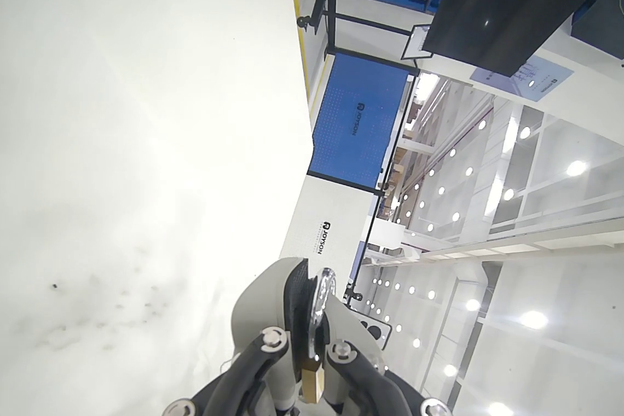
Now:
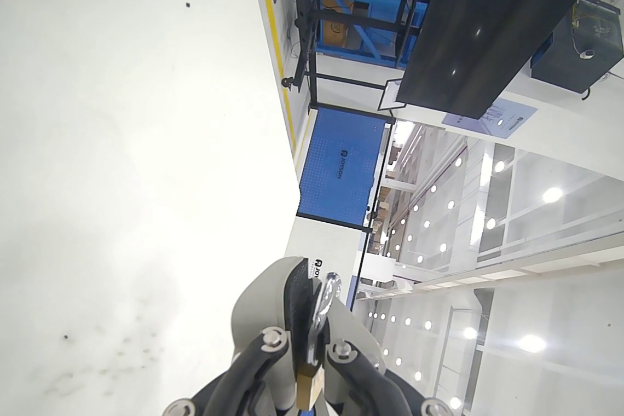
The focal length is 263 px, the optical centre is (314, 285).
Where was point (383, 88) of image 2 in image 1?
[409, 34]
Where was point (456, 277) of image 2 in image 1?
[465, 248]
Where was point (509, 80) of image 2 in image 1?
[547, 36]
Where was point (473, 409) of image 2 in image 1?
[466, 377]
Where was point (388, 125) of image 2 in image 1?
[411, 78]
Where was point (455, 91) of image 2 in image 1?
[487, 44]
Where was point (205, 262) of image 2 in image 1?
[210, 213]
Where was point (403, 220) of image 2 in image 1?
[416, 185]
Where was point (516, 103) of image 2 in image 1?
[552, 63]
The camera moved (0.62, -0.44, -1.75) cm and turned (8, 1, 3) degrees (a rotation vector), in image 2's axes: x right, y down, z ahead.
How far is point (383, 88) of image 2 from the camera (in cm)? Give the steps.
Same point in image 1: (409, 34)
Lens distortion: too large to triangulate
Depth by eye ≈ 274.8 cm
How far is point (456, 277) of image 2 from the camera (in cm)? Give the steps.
Same point in image 1: (465, 248)
Lens distortion: small
Corrected for the turn = (465, 248) rotated by (-8, -1, -3) degrees = (456, 278)
Parallax in y = 278 - 277 = 1 px, too small to triangulate
Depth by eye ≈ 477.2 cm
